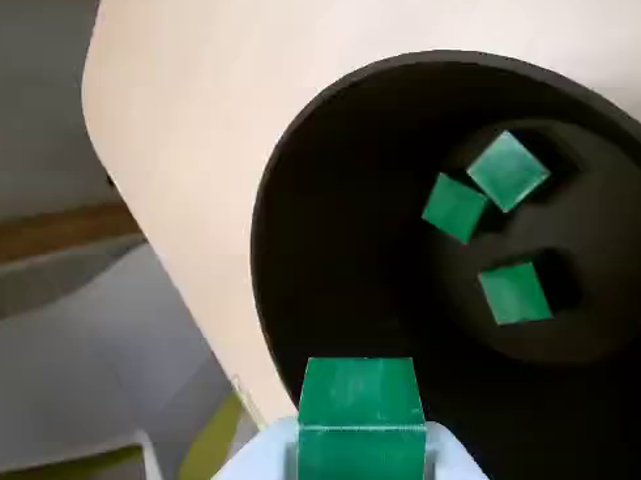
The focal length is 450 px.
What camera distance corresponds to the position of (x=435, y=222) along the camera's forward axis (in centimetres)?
19.2

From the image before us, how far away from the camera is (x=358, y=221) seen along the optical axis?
0.190 meters

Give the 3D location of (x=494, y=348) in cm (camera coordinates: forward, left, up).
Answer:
(20.4, -7.7, -4.8)

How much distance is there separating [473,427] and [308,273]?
84mm

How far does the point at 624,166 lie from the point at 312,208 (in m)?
0.107

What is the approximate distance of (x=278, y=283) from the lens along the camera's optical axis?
0.543 ft

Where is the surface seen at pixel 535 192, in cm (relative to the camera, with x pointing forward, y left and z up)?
(17.7, -8.2, 1.8)

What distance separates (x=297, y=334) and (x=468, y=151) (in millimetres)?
101

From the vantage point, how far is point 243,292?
1.048ft

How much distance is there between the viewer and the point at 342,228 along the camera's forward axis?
0.186 m

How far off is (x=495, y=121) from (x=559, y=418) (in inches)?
4.32

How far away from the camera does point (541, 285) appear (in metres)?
0.174

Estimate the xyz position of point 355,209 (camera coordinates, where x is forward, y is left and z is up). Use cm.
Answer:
(18.6, -1.4, 1.3)

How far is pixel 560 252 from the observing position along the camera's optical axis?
0.585 feet

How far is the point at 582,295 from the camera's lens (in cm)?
17.8

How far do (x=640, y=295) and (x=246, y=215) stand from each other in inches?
8.40

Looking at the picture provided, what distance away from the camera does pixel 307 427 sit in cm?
7.8

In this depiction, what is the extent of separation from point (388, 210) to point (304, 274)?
0.049 metres
